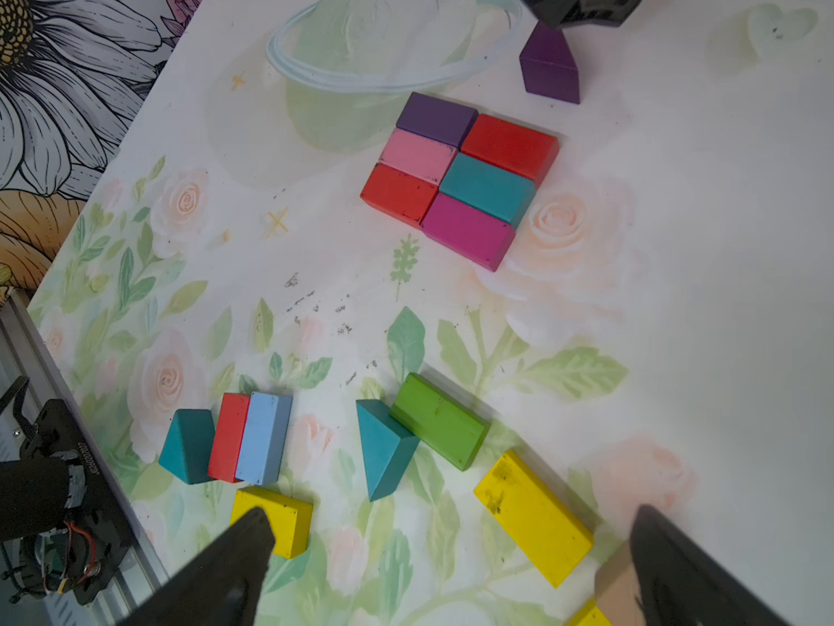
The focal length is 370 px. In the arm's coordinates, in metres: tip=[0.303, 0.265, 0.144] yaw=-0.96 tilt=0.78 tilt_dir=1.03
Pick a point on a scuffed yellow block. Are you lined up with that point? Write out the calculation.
Scuffed yellow block: pixel (555, 540)
Spot straight below the gripper: (536, 457)
Offset right in the picture ≈ 0.011 m
Offset up in the picture ≈ -0.035 m
Picture right, in the arm's axes = (cos(yaw), sin(yaw)) = (cos(-0.96), sin(-0.96)) = (0.574, -0.819)
Picture up, in the arm's axes = (-sin(yaw), cos(yaw)) = (0.819, 0.574)
Move = offset right × picture right + offset up × picture up = 0.011 × (0.574, -0.819) + (-0.035) × (0.819, 0.574) = (-0.022, -0.029) m
Goal = tip + move = (0.303, 0.265) + (-0.022, -0.029) = (0.281, 0.236) m
Distance to move = √((-0.022)² + (-0.029)²) = 0.036 m
Lined up (within 0.02 m)? 0.036 ≥ 0.02, so no
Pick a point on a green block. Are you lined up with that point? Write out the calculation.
Green block: pixel (427, 412)
Spot straight below the gripper: (536, 457)
Offset right in the picture ≈ -0.064 m
Offset up in the picture ≈ 0.023 m
Picture right, in the arm's axes = (cos(yaw), sin(yaw)) = (cos(-0.96), sin(-0.96)) = (0.574, -0.819)
Picture up, in the arm's axes = (-sin(yaw), cos(yaw)) = (0.819, 0.574)
Move = offset right × picture right + offset up × picture up = -0.064 × (0.574, -0.819) + 0.023 × (0.819, 0.574) = (-0.018, 0.066) m
Goal = tip + move = (0.303, 0.265) + (-0.018, 0.066) = (0.285, 0.331) m
Distance to move = √((-0.018)² + 0.066²) = 0.068 m
Lined up (within 0.02 m)? 0.068 ≥ 0.02, so no
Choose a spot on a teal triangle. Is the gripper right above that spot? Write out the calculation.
Teal triangle: pixel (388, 440)
Spot straight below the gripper: (536, 457)
Offset right in the picture ≈ -0.082 m
Offset up in the picture ≈ 0.008 m
Picture right, in the arm's axes = (cos(yaw), sin(yaw)) = (cos(-0.96), sin(-0.96)) = (0.574, -0.819)
Picture up, in the arm's axes = (-sin(yaw), cos(yaw)) = (0.819, 0.574)
Move = offset right × picture right + offset up × picture up = -0.082 × (0.574, -0.819) + 0.008 × (0.819, 0.574) = (-0.041, 0.072) m
Goal = tip + move = (0.303, 0.265) + (-0.041, 0.072) = (0.262, 0.337) m
Distance to move = √((-0.041)² + 0.072²) = 0.083 m
Lined up (within 0.02 m)? 0.083 ≥ 0.02, so no
